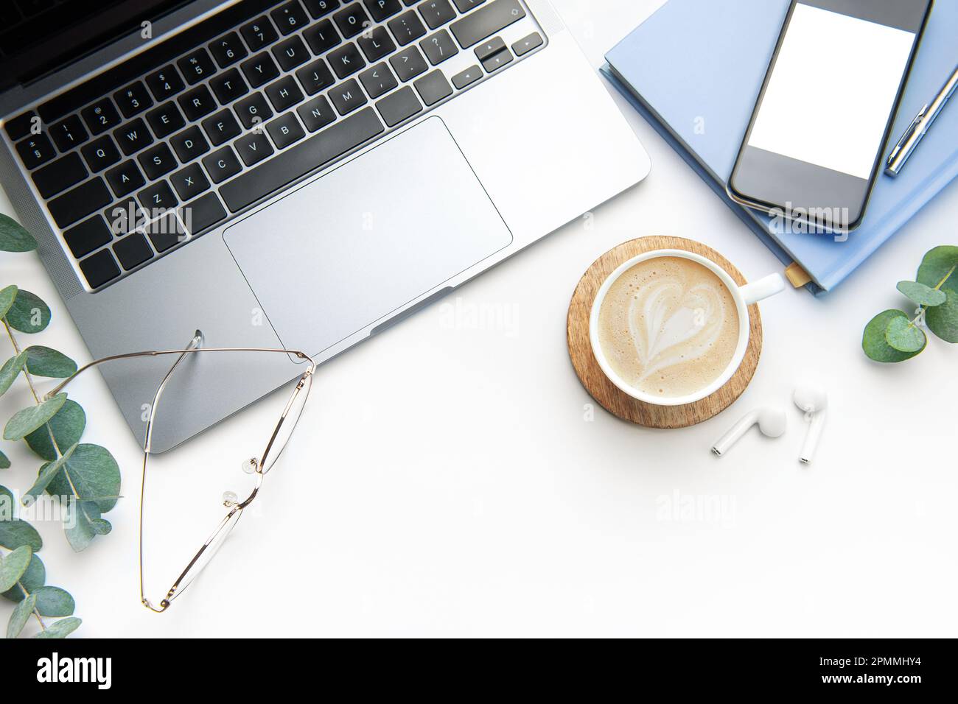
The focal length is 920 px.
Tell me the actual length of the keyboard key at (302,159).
around 9.1 centimetres
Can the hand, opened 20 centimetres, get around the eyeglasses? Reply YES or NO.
YES
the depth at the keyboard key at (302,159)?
around 47.8 centimetres
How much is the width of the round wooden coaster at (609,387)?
around 10.2 centimetres
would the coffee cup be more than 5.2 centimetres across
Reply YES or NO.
YES
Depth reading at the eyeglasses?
around 47.8 centimetres
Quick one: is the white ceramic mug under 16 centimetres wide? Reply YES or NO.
YES
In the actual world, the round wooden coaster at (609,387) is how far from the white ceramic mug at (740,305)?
around 8.1 centimetres
